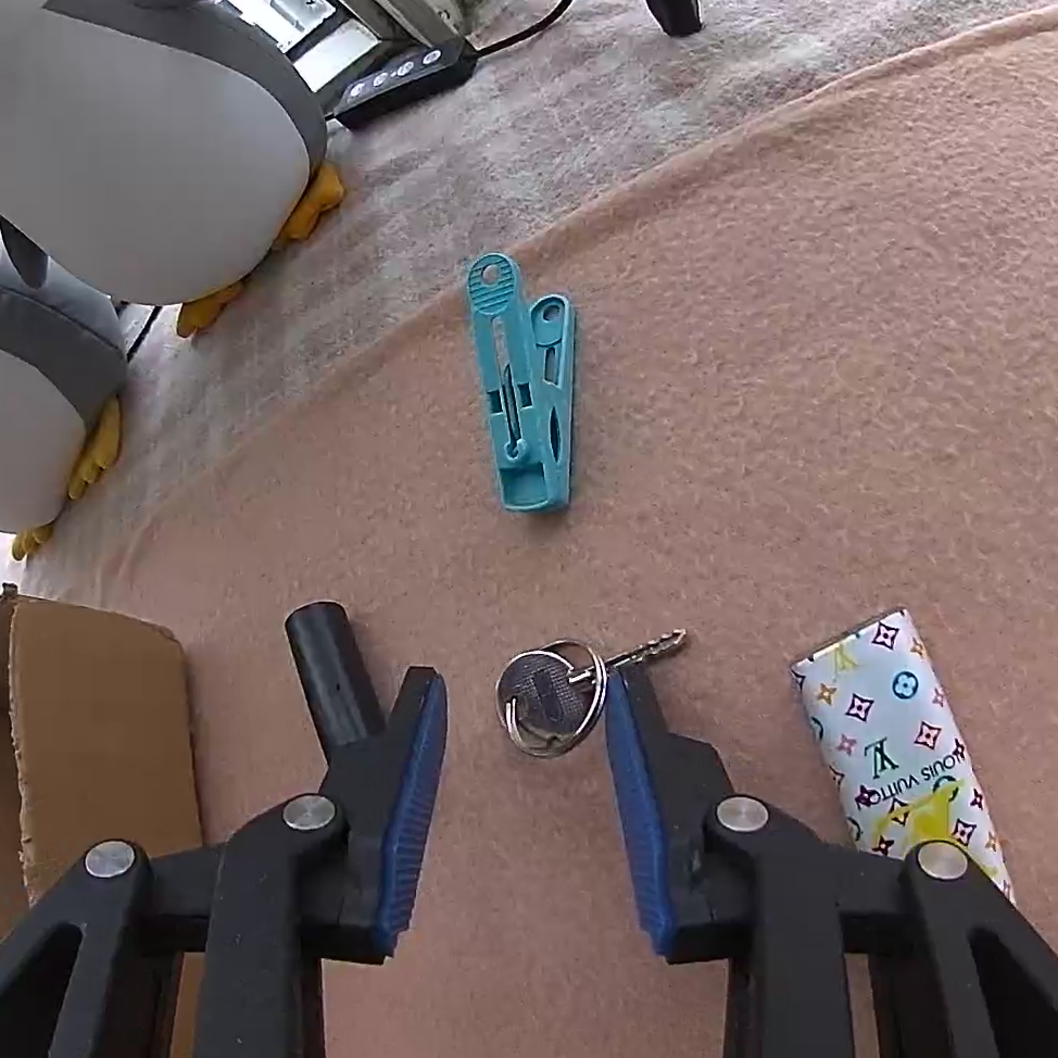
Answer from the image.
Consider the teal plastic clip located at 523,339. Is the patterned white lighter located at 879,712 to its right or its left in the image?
right
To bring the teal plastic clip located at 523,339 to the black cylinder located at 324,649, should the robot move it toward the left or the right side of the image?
left
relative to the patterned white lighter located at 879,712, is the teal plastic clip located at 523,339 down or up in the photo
up
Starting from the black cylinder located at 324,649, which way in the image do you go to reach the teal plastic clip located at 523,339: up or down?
up
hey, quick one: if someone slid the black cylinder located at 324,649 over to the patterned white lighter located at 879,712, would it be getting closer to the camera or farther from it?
closer
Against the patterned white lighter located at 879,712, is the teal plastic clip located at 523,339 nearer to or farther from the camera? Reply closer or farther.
farther
